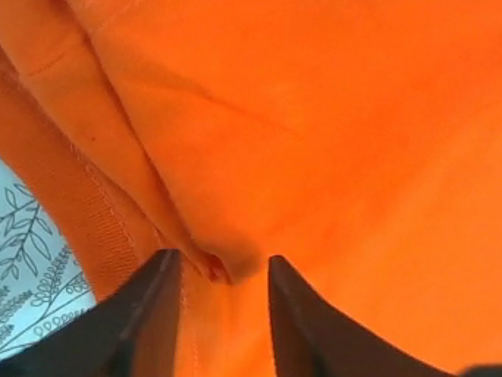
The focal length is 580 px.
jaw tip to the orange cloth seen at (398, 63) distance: 2.9in
